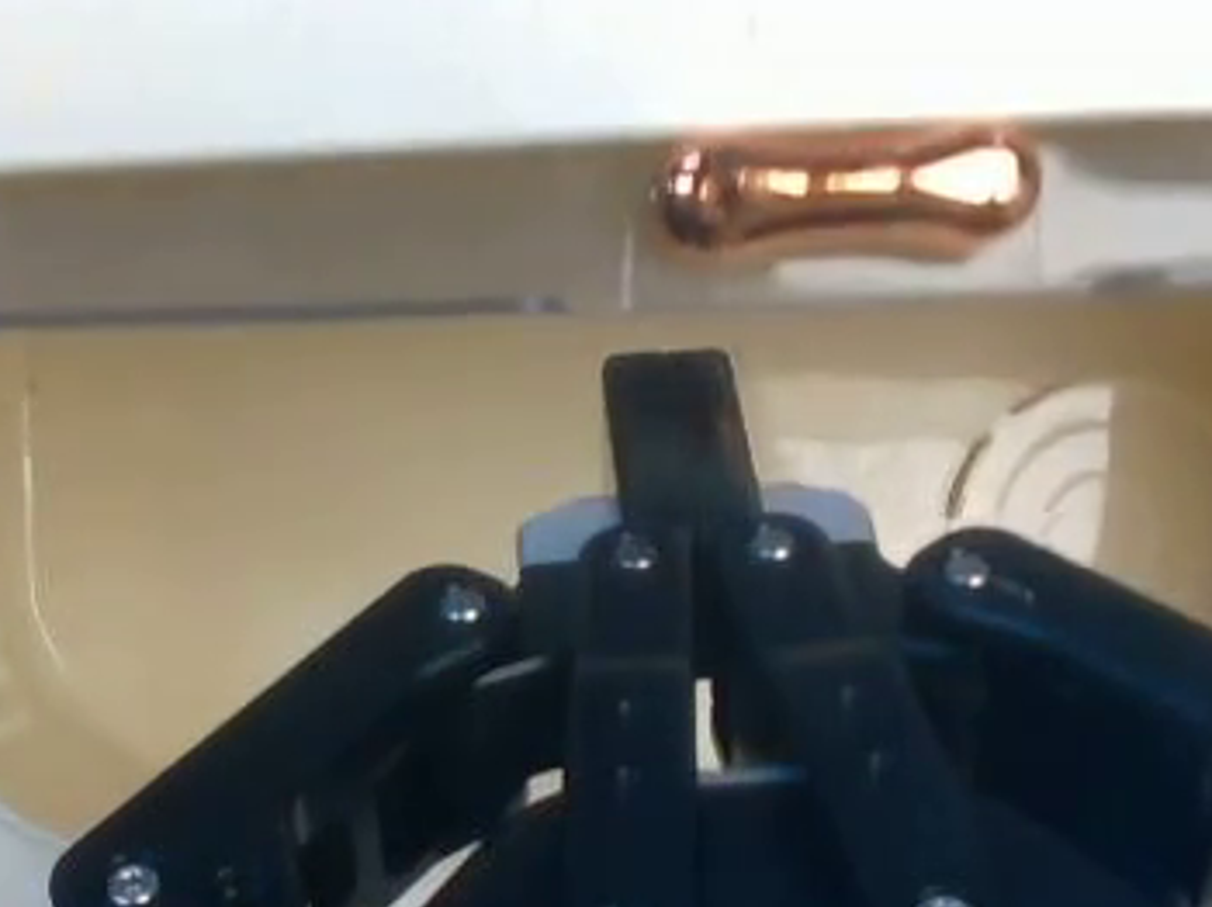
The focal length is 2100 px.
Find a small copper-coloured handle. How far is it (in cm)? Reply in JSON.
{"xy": [922, 195], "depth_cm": 24.2}
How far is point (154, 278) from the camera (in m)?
0.26
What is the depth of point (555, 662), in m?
0.19
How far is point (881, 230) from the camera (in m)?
0.24
